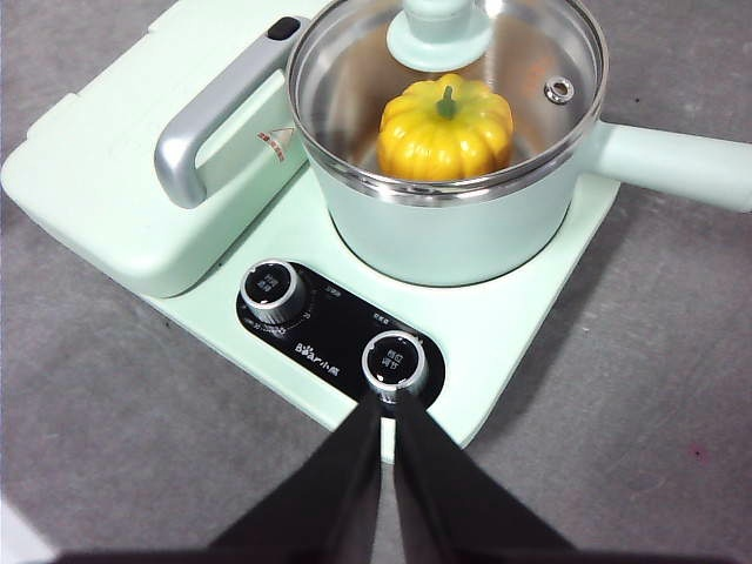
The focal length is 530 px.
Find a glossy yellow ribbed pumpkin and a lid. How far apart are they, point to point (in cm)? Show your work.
Glossy yellow ribbed pumpkin: at (448, 129), depth ~ 29.2 cm
Lid: at (557, 49), depth ~ 26.7 cm
Gap across the image ~ 6.1 cm
Depth gap = 29.2 - 26.7 = 2.5 cm
Straight-line distance = sqrt(gap across the image**2 + depth gap**2) = sqrt(6.1**2 + 2.5**2) = 6.6 cm
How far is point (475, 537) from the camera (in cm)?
6.8
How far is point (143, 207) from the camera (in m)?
0.317
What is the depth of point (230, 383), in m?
0.352
